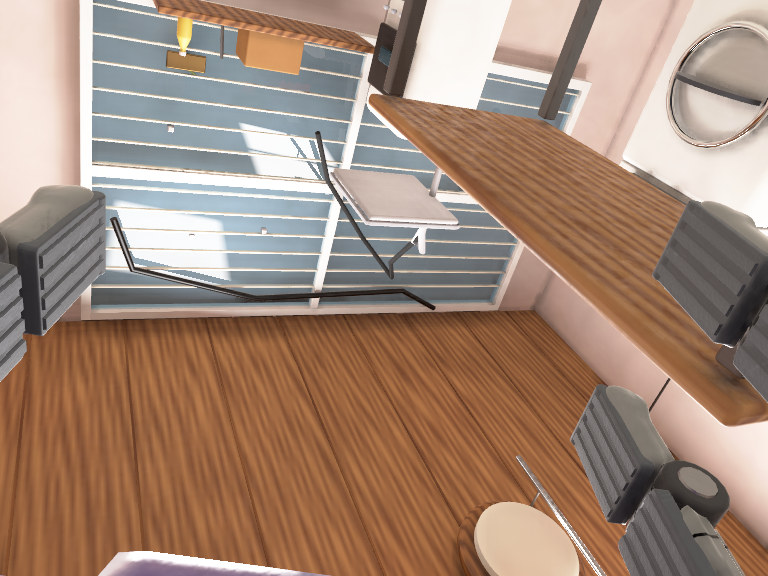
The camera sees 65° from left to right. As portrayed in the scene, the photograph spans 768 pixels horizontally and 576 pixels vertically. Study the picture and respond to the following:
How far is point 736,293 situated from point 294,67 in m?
2.817

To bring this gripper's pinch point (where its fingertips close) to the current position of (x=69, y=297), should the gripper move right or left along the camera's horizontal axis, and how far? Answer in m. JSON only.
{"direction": "left", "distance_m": 0.064}

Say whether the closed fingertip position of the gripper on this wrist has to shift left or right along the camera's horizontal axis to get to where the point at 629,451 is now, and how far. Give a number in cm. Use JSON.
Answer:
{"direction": "right", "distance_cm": 6.0}

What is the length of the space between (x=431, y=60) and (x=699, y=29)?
98.2 centimetres

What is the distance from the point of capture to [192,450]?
287.9cm

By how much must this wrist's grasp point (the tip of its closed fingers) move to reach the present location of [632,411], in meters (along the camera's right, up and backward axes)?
(0.065, -0.032, -0.005)

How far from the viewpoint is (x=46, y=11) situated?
2584mm

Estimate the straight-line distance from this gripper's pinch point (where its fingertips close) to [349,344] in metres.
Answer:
3.795

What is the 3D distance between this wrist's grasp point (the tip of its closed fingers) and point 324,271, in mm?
3647

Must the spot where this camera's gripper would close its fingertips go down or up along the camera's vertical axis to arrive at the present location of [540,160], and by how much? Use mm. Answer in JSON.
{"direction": "up", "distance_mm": 352}

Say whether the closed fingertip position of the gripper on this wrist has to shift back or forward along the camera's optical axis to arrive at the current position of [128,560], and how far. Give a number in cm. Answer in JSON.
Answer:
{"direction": "back", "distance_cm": 10.8}

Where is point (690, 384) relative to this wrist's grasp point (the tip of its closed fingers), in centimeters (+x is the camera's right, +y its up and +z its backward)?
(44.7, -14.1, -72.4)

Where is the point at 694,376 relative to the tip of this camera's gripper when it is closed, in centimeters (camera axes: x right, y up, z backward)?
(45.1, -12.9, -72.2)

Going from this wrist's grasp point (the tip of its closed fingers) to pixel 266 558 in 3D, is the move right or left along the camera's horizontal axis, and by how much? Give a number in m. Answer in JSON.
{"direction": "left", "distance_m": 0.488}

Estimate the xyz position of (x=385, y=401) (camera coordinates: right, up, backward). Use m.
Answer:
(0.009, -0.668, -3.530)

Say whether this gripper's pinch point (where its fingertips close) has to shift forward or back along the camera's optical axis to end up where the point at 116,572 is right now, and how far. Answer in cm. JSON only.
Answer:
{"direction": "back", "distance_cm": 10.9}

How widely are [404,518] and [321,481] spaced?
0.435m

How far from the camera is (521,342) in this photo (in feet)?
14.686

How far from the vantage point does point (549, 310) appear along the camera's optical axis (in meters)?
4.804

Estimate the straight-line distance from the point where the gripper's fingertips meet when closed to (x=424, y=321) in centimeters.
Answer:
425.7
